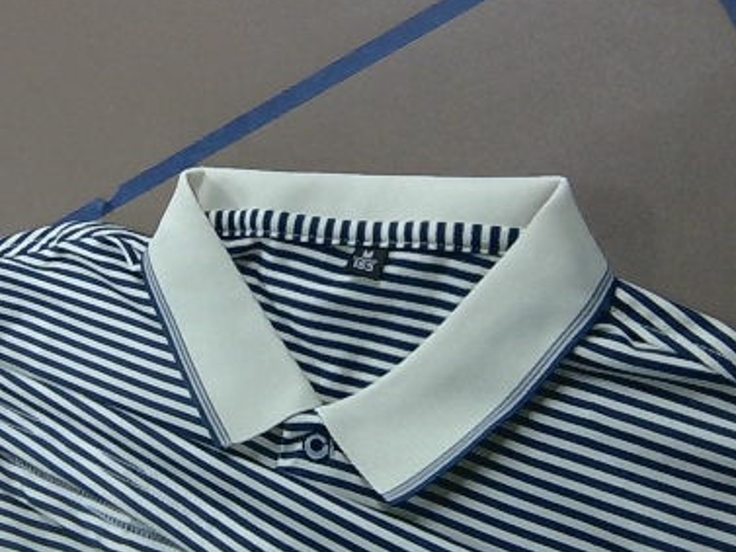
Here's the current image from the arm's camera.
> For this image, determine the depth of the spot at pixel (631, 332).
Approximately 0.317 metres.
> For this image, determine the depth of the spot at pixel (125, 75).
Approximately 0.421 metres.
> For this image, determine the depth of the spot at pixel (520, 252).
Approximately 0.328 metres.
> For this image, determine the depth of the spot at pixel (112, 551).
Approximately 0.360 metres.
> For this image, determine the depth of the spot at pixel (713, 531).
Approximately 0.300 metres.
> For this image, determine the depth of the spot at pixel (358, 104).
Approximately 0.378 metres.
